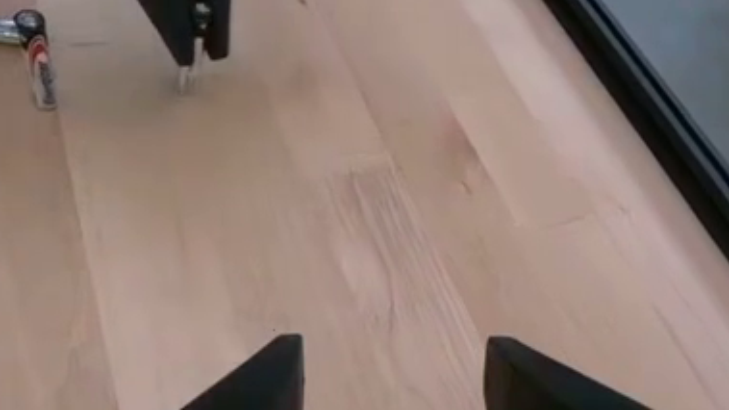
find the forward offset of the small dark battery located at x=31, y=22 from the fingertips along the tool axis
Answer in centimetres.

13.2

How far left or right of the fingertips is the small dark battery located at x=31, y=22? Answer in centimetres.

left 11.8

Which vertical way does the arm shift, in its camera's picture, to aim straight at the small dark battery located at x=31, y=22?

up

